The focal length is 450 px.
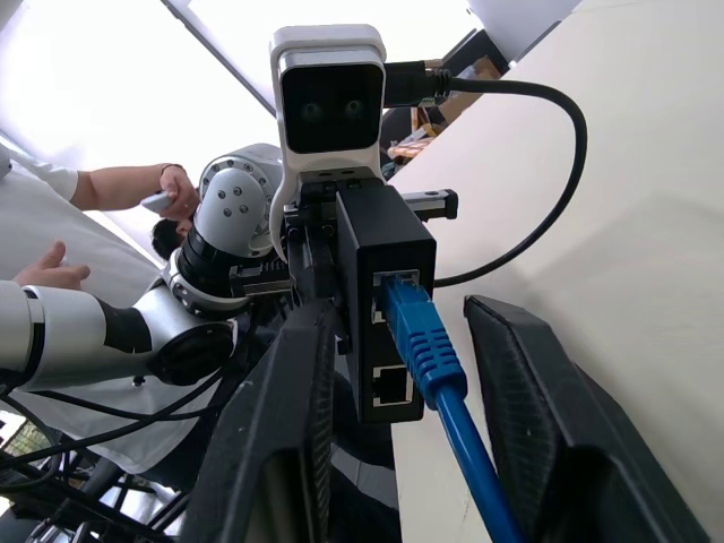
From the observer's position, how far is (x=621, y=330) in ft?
0.727

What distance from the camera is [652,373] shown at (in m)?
0.197

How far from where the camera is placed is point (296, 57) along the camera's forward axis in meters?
0.148

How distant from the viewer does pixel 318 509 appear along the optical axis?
0.213 ft

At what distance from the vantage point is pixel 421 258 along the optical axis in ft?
0.396

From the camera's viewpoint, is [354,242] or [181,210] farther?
[181,210]

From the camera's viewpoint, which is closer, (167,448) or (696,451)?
(696,451)

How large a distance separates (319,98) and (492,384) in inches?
4.63

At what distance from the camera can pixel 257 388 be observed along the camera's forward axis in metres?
0.067

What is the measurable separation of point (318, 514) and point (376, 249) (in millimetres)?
68

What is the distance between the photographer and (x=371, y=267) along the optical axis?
12.0 centimetres

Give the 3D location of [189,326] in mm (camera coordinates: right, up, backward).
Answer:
(-120, -40, -320)

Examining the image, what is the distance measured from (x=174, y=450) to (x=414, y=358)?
0.811 m

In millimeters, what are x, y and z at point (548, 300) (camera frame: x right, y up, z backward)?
(117, -18, -271)

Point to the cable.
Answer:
(425, 351)

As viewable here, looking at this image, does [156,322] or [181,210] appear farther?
[181,210]

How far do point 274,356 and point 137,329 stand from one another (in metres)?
0.280

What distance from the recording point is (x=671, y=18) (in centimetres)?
37.9
